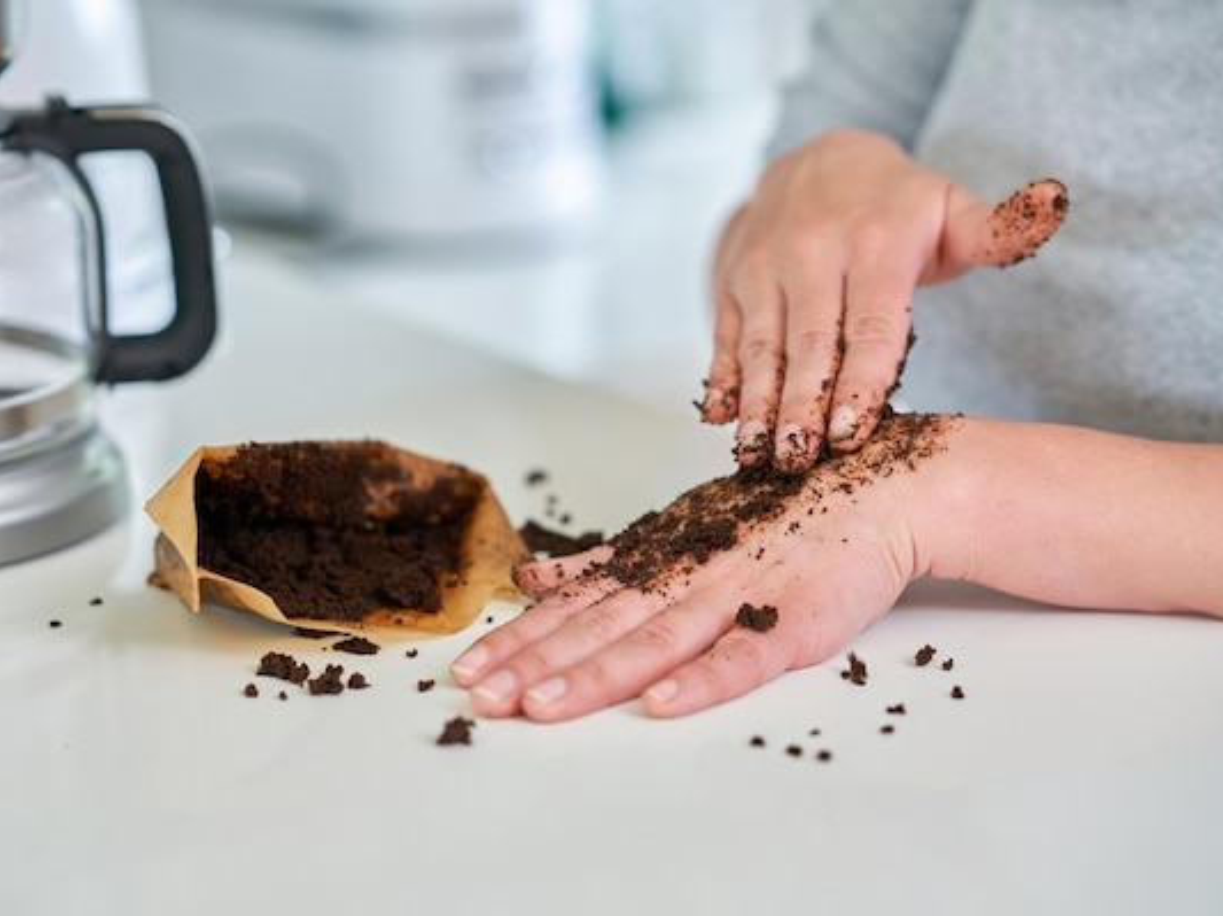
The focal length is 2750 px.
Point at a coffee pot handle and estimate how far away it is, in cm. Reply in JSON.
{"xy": [180, 228], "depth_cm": 93.9}
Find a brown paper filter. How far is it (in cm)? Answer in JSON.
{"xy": [336, 538], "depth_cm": 87.0}
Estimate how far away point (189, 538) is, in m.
0.829
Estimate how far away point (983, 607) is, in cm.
84.7
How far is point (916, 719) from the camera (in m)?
0.775
